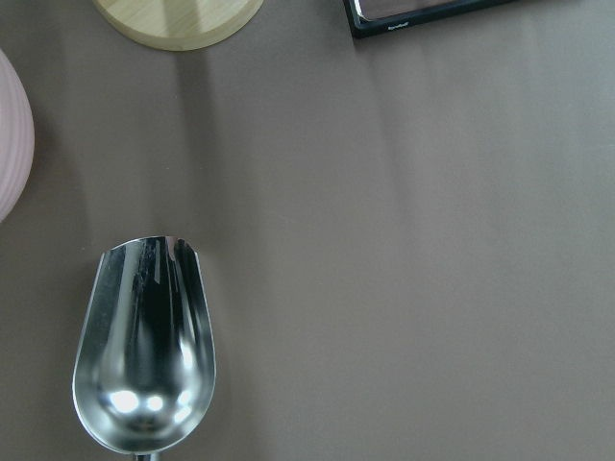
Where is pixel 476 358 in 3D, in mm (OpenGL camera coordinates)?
(132, -102, -349)

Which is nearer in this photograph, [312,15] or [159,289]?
[159,289]

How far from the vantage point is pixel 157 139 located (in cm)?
35.1

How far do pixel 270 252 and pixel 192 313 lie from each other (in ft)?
0.244

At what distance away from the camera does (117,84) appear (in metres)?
0.352

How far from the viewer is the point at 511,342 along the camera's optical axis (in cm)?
35.0

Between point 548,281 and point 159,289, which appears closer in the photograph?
point 159,289

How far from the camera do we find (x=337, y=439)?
0.347 m

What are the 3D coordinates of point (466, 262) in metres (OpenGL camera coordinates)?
(0.125, -0.027, -0.351)

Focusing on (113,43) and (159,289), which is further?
(113,43)

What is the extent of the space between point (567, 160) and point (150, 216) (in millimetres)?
334

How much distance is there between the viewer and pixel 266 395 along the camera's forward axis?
0.347 metres

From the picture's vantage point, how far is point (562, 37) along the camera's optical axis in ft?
1.171

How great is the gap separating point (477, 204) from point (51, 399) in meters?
0.367

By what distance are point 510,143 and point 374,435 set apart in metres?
0.255

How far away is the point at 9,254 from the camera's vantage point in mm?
347

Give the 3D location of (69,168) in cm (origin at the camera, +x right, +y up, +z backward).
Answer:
(-18.8, 4.8, -35.0)

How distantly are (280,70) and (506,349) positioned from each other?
0.284 meters

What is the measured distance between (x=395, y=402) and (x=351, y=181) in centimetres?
17.7

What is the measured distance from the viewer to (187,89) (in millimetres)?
352

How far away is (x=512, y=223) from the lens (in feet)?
1.156
